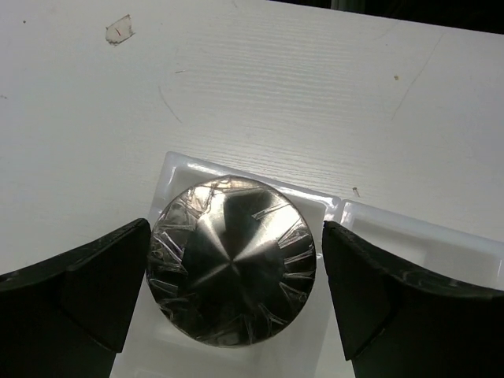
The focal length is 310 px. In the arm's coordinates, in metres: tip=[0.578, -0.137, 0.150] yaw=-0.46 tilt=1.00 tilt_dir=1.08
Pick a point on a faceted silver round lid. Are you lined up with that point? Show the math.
Faceted silver round lid: at (232, 260)
Going straight down, the gripper lands at: (234, 226)
Offset right in the image ≈ -0.001 m
Offset up in the image ≈ -0.013 m
Image right, in the arm's axes = (cos(yaw), sin(yaw)) = (cos(-0.46), sin(-0.46)) = (0.896, -0.444)
Image up, in the arm's axes = (-sin(yaw), cos(yaw)) = (0.444, 0.896)
Move = offset right × image right + offset up × image up = -0.001 × (0.896, -0.444) + (-0.013) × (0.444, 0.896) = (-0.007, -0.011) m
Target = tip + move = (0.578, -0.137) + (-0.007, -0.011) = (0.571, -0.148) m
Distance to move = √((-0.007)² + (-0.011)²) = 0.013 m
Lined up (within 0.02 m)? 0.013 < 0.02, so yes
